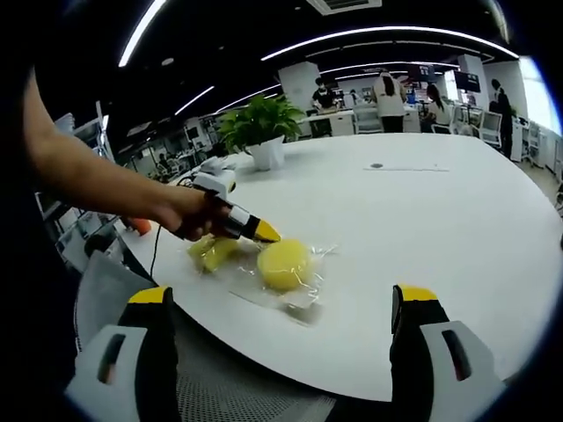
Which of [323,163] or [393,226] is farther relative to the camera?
[323,163]

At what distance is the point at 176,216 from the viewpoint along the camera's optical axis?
0.878 feet

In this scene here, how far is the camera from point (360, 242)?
0.968 ft

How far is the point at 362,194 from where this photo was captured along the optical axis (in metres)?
0.42

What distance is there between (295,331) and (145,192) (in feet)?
0.95

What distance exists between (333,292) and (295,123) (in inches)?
27.93

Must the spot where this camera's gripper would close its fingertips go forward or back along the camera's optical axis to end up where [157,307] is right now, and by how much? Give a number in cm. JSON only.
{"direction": "back", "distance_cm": 6.1}

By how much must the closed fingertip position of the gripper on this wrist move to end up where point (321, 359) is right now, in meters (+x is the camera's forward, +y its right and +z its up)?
(0.024, 0.032, -0.114)

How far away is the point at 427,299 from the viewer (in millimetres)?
65

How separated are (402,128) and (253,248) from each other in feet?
9.57

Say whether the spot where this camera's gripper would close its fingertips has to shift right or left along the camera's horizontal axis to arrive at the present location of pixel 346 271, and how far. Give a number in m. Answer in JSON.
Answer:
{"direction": "right", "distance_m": 0.083}

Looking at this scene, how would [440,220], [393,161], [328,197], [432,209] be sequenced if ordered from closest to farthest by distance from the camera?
1. [440,220]
2. [432,209]
3. [328,197]
4. [393,161]

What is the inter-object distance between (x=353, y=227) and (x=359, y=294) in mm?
147

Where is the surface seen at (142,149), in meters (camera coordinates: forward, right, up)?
(4.741, -4.785, 1.968)

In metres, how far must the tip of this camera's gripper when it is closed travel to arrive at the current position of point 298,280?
0.13

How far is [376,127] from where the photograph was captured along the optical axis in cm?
261.6

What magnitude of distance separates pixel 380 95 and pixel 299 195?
2.55m

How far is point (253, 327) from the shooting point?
0.21 m

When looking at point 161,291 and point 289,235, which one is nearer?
point 161,291

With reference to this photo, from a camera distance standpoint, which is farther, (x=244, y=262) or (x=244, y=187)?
(x=244, y=187)

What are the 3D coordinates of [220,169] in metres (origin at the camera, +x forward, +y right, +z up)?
(0.320, -0.114, 0.070)

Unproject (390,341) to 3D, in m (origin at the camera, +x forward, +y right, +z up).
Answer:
(0.140, 0.121, -0.151)

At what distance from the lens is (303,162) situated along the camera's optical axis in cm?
77.5

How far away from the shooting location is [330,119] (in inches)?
112.40

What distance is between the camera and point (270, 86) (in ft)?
16.80

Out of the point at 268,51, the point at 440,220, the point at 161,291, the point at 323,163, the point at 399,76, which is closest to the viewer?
the point at 161,291

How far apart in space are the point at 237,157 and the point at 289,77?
510.7 centimetres
